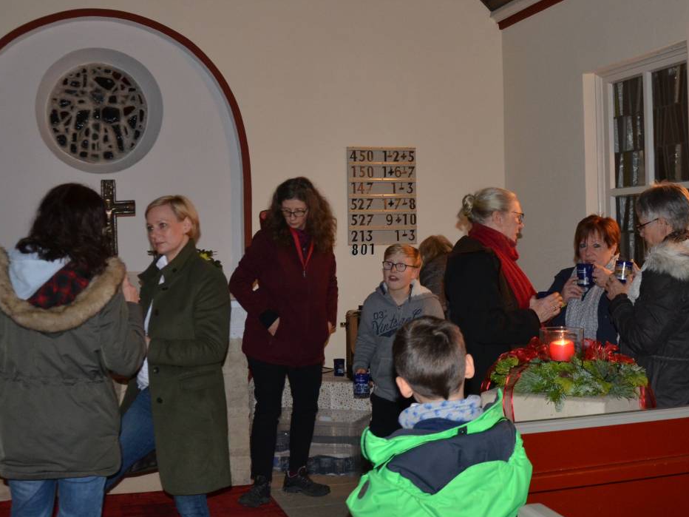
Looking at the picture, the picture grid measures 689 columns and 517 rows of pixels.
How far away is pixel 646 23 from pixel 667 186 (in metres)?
2.32

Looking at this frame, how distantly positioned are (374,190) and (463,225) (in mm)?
823

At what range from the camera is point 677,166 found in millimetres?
5436

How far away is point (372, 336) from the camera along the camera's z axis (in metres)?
4.60

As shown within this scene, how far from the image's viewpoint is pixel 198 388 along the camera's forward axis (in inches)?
127

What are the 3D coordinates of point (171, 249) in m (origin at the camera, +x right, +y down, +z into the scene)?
(-0.62, -0.03, 3.28)

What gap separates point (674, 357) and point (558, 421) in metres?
0.92

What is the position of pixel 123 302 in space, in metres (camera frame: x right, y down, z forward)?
(-0.67, 0.13, 2.79)

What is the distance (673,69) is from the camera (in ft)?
17.9

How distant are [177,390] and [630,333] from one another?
65.5 inches

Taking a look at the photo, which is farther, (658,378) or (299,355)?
(299,355)

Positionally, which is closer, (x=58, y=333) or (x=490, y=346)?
(x=58, y=333)

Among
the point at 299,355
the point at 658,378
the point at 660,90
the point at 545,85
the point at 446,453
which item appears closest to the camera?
the point at 446,453

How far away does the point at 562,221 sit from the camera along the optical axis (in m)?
6.40

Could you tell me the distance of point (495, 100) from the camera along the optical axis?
23.8 feet

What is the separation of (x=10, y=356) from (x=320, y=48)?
15.3ft

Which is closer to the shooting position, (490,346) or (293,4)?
(490,346)

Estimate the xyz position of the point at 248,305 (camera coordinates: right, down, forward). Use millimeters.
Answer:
(-483, 232, 4604)

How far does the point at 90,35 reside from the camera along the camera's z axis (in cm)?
654

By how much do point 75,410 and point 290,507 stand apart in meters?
2.16

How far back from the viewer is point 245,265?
4.66 m

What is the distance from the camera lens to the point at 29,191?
647 cm

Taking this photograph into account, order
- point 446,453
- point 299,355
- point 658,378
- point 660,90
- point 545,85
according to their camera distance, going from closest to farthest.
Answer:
1. point 446,453
2. point 658,378
3. point 299,355
4. point 660,90
5. point 545,85
